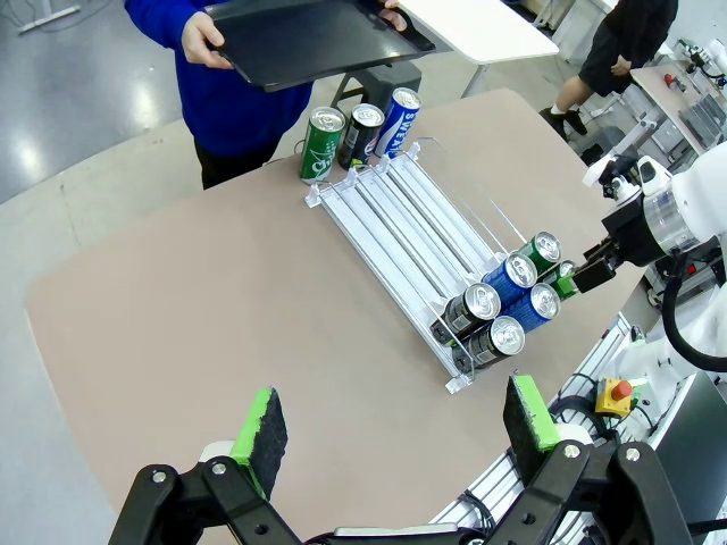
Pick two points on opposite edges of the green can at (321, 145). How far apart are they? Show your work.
Physical size ≈ 4.6 cm
Opposite edges: (306, 141), (335, 150)
Size in the image = √((335 - 306)² + (150 - 141)²) = 30 px
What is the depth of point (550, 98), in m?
2.62
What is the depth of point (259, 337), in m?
0.54
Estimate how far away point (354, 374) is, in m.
0.56
